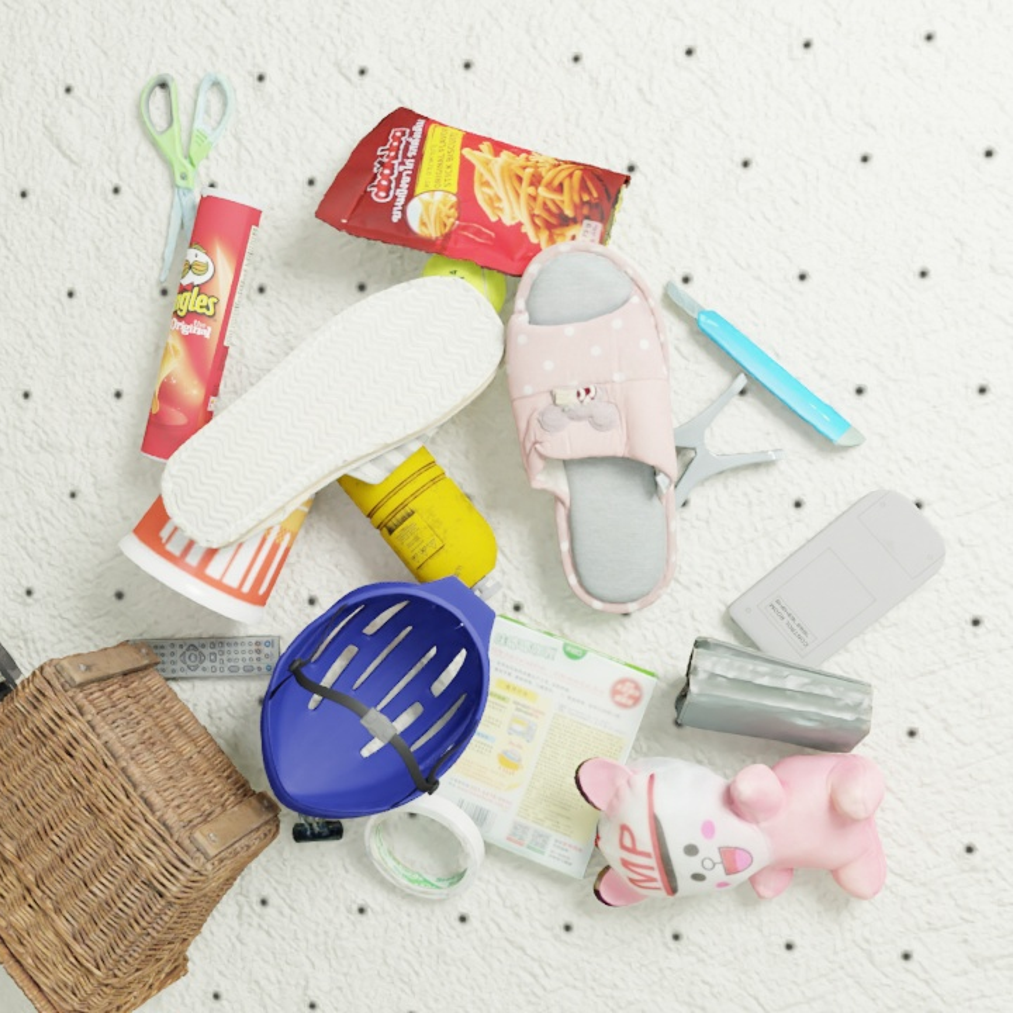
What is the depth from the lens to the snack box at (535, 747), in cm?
99.0
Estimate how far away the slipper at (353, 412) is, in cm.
92.5
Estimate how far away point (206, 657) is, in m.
1.048
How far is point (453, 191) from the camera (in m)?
0.916
